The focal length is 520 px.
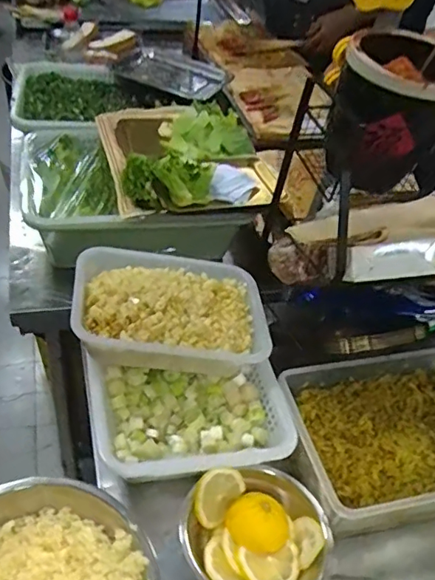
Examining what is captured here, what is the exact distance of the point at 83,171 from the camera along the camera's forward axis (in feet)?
2.97

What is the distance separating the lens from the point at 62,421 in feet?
3.46

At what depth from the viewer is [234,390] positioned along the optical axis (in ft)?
2.22

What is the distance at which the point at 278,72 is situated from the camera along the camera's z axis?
53.43 inches

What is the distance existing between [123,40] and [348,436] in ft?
4.29

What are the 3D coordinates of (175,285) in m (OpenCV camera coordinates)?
(-0.056, -0.004, 0.684)

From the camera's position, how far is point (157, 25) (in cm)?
157.6

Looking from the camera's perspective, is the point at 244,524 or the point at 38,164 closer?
the point at 244,524

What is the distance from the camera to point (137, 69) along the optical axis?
1240mm

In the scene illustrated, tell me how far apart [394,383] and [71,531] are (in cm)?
48.5

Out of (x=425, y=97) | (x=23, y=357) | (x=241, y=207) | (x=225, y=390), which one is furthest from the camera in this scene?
(x=23, y=357)

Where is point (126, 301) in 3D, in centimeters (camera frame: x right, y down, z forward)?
(-11.3, 1.5, 64.0)

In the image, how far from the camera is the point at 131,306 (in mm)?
631

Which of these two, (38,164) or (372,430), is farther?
(38,164)

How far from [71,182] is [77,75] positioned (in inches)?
16.43

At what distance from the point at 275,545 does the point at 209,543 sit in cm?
7.3

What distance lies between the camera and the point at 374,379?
0.73 meters

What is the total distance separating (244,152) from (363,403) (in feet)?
1.54

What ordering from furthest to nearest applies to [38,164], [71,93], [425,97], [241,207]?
[71,93] → [38,164] → [241,207] → [425,97]

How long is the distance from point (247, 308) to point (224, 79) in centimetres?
70.0

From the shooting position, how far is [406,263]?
618 mm

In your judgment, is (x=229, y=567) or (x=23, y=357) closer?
(x=229, y=567)

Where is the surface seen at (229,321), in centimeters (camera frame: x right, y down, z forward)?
(1.4, 4.1, 66.7)
